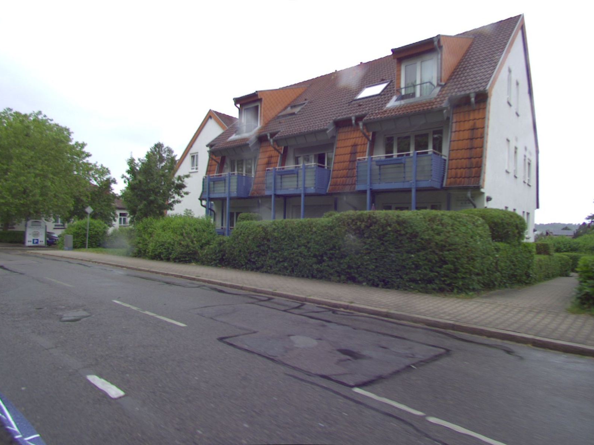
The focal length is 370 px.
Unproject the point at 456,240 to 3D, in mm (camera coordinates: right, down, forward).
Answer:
(3679, 399, 8585)

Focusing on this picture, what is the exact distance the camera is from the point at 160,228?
19.0 metres

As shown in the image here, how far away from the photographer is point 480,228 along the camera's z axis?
9441 millimetres

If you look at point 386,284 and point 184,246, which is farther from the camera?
point 184,246

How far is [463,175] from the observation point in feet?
40.6

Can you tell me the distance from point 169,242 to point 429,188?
37.4ft

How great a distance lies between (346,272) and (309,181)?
19.7 feet

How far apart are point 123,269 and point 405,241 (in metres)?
11.5

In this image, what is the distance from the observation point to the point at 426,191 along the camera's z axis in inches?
536

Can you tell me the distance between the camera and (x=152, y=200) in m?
20.8

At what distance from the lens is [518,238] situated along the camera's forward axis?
1078 cm

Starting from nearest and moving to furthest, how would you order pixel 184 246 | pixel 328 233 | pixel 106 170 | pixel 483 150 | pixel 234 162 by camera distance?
pixel 328 233, pixel 483 150, pixel 184 246, pixel 234 162, pixel 106 170

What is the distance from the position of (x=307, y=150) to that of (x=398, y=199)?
17.4ft

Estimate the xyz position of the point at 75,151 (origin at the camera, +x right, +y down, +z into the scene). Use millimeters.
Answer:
(-24387, -7590, 40613)

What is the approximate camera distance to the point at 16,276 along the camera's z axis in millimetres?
12339

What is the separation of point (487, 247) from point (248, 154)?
14133 mm

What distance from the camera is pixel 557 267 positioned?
686 inches

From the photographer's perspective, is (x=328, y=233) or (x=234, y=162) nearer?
(x=328, y=233)

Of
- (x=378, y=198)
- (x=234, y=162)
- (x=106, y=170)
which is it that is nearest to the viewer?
(x=378, y=198)

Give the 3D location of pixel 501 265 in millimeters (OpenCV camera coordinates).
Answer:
(5336, 1099, 9695)

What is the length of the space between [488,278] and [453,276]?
1.15 meters

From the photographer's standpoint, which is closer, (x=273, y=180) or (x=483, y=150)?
(x=483, y=150)

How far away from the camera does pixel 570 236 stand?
27282 millimetres
